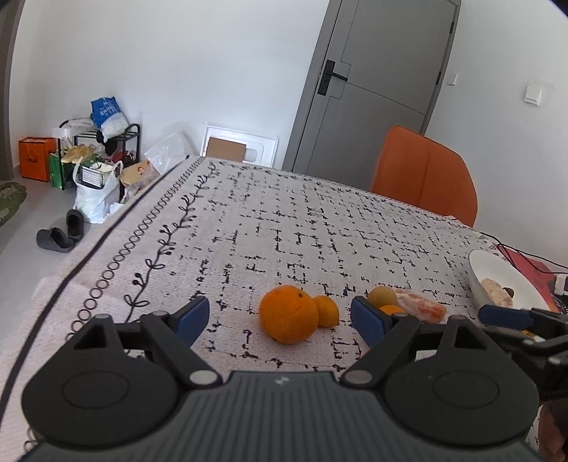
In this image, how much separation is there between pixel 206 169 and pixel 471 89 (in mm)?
1564

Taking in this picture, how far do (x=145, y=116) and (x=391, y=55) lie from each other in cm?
163.6

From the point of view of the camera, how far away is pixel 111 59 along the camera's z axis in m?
1.192

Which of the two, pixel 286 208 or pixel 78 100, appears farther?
pixel 78 100

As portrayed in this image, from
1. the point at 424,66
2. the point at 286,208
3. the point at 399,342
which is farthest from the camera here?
the point at 424,66

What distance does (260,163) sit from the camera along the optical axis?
5.326 ft

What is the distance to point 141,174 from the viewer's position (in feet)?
4.658

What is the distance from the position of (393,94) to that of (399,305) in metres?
1.644

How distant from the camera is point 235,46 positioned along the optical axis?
4.115 feet

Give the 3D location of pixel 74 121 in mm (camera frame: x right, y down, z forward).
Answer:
(-1393, -778, 1221)

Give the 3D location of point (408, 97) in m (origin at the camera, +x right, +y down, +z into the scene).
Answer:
(0.819, -0.912, 1.409)

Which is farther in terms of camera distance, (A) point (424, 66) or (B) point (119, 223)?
(A) point (424, 66)

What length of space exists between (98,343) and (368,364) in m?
0.093

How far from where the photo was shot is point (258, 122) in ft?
4.992

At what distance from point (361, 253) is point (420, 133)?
167.4 centimetres

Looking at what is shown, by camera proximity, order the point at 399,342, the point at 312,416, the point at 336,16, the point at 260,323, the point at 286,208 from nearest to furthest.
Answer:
the point at 312,416 < the point at 399,342 < the point at 260,323 < the point at 286,208 < the point at 336,16

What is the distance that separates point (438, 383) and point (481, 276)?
37.2cm

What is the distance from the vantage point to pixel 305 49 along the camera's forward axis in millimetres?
1276

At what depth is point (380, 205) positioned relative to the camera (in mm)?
462

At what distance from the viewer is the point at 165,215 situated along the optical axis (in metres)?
0.267

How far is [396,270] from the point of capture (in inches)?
11.25

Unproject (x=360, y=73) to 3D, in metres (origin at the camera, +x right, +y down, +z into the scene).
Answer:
(0.474, -1.003, 1.339)

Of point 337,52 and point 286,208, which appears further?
point 337,52
